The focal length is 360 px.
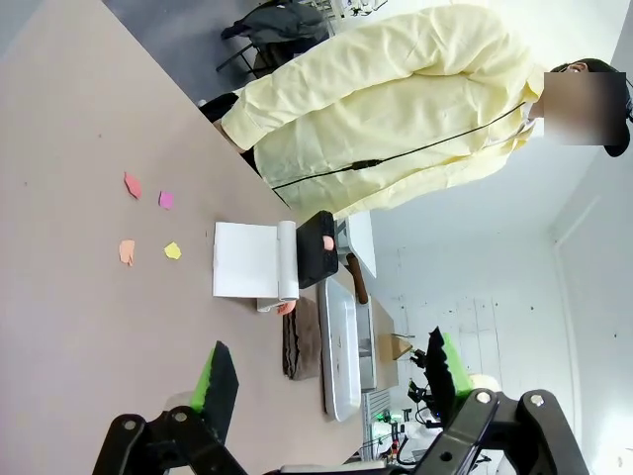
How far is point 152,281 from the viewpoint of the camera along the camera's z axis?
0.335 m

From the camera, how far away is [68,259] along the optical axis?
23.8 centimetres

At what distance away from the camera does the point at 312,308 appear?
0.774 meters

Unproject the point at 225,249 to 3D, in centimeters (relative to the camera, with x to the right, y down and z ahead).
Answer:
(-13.0, -0.9, 45.9)

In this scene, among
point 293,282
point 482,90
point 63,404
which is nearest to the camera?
point 63,404

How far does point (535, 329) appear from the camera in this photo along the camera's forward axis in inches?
138.93

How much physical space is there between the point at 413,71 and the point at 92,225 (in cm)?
61.5

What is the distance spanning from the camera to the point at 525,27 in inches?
80.08

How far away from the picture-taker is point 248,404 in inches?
18.63

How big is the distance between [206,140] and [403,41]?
39.7cm

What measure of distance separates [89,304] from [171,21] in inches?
88.81

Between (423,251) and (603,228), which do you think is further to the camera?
(423,251)

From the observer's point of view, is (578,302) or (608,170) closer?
(608,170)

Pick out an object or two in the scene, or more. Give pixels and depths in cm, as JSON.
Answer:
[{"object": "table", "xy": [59, 298], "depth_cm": 22.4}, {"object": "scraps", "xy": [166, 200], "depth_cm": 37.0}]

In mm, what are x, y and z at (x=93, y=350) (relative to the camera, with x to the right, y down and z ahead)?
(-191, 78, 247)

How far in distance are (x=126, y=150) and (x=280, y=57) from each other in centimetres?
271.3

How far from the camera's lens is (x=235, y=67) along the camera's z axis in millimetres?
2571

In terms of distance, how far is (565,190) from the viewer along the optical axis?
3.163 m
